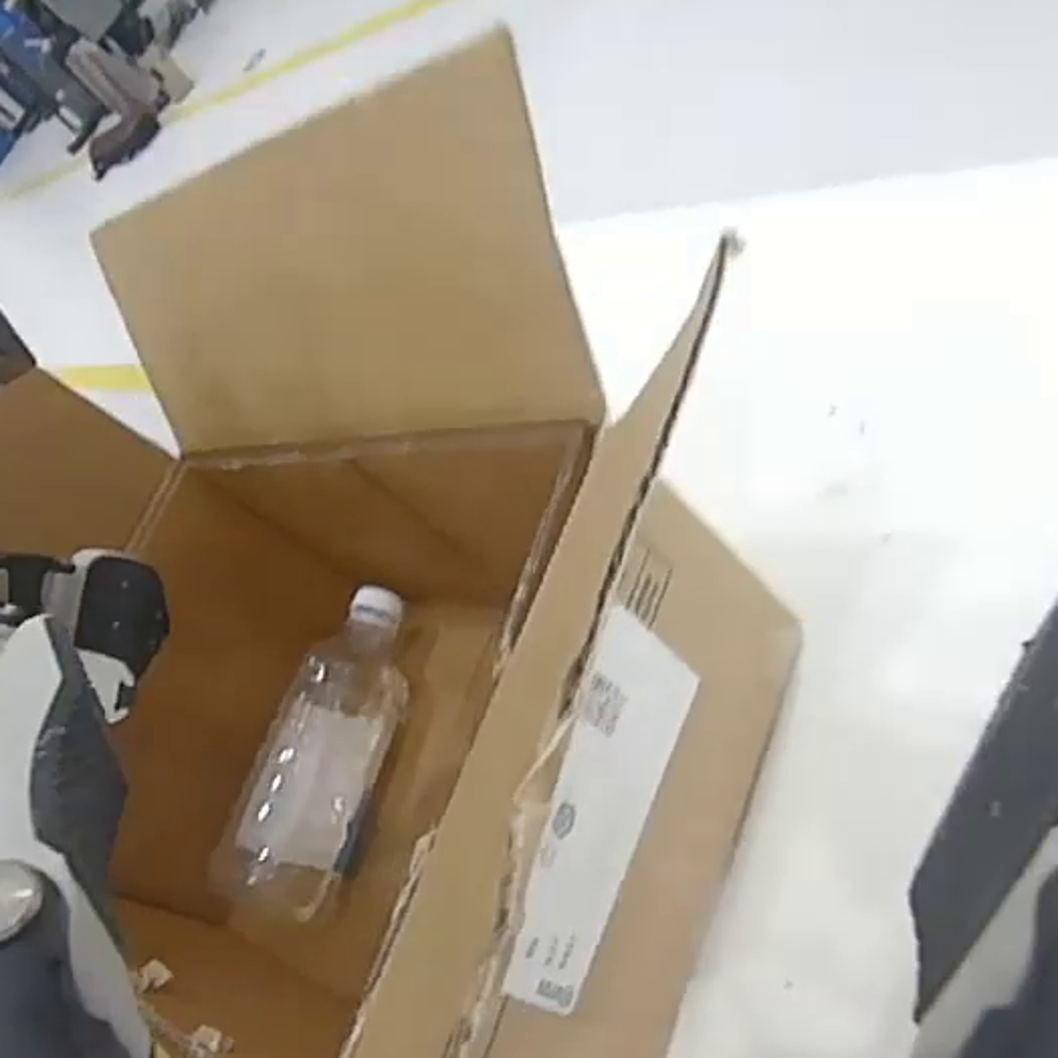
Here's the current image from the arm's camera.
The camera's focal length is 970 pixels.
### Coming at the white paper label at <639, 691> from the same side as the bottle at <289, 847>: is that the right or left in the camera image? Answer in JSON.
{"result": "left"}

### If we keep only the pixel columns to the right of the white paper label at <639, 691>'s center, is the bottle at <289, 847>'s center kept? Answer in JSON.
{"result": "no"}

